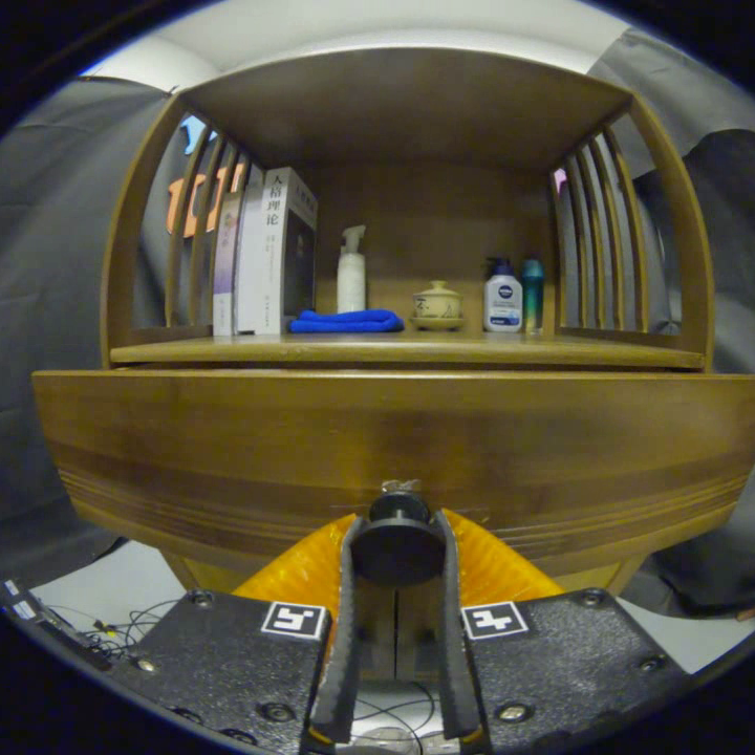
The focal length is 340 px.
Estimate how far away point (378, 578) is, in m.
0.10
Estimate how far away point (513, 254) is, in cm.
52.7
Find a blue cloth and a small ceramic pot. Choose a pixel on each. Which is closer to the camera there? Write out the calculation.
Blue cloth: at (375, 321), depth ≈ 41.5 cm
Small ceramic pot: at (440, 300), depth ≈ 47.4 cm
Comparison: 41.5 < 47.4
Answer: blue cloth
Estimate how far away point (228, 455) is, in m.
0.14
